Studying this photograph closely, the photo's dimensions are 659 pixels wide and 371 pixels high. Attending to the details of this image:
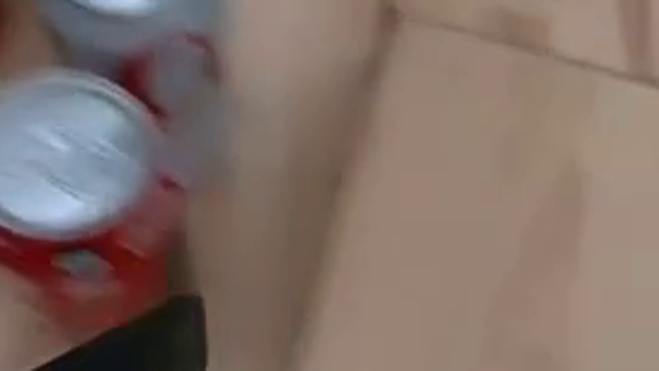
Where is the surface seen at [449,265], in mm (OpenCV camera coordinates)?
(49, 32, 312)

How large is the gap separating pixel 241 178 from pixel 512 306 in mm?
141

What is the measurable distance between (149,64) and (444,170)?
0.425ft

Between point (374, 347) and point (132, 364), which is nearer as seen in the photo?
point (132, 364)

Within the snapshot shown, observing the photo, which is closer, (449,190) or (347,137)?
(449,190)

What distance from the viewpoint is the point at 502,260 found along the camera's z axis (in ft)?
1.034

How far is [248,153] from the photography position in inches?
14.92

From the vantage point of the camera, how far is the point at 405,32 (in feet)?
1.200

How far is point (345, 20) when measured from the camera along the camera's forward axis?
1.389ft

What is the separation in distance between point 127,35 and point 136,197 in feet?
0.213

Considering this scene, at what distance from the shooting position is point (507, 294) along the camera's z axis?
12.15 inches

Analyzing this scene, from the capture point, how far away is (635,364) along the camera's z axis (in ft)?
0.985

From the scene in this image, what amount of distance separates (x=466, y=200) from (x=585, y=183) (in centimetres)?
5.6

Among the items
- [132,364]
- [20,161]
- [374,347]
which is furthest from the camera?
[374,347]

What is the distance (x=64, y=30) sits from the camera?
0.271 metres

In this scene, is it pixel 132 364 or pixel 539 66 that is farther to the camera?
pixel 539 66

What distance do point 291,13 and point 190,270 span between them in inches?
6.06

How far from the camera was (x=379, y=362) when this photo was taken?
0.292m

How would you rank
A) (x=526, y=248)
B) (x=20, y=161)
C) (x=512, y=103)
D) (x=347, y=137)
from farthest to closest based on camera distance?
1. (x=347, y=137)
2. (x=512, y=103)
3. (x=526, y=248)
4. (x=20, y=161)

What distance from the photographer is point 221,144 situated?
14.40 inches

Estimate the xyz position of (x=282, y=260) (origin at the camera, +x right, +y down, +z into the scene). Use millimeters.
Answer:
(-20, 34, 355)

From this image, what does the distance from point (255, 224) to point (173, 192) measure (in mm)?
116

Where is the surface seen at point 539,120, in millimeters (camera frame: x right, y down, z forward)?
(96, -30, 350)
